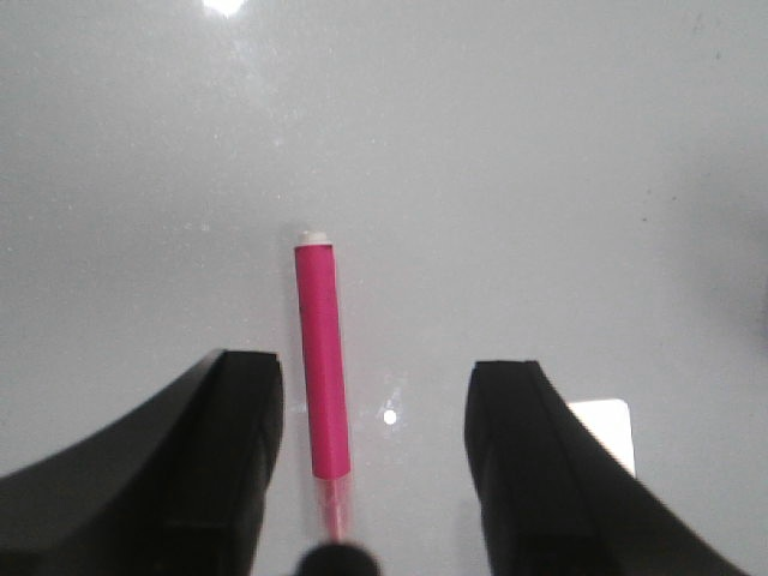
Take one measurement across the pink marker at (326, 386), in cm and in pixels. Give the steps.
True size ≈ 1.5 cm
Opposite edges: (306, 388), (343, 385)
Apparent size = √((343 - 306)² + (388 - 385)²) = 37 px
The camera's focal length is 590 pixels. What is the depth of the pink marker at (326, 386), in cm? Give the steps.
Depth = focal length × true size / apparent size = 590 × 1.5 / 37 = 23.9 cm
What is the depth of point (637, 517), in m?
0.072
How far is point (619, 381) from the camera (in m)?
0.260
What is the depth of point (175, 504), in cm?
7.5
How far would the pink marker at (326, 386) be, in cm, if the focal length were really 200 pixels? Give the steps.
Depth = focal length × true size / apparent size = 200 × 1.5 / 37 = 8.1 cm
